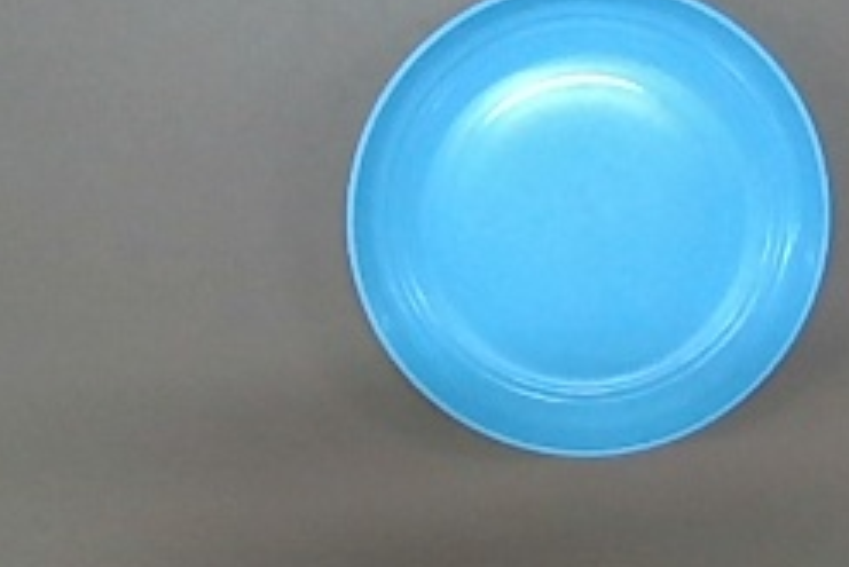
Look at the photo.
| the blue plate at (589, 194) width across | 0.197 m |
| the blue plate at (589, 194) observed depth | 0.561 m |
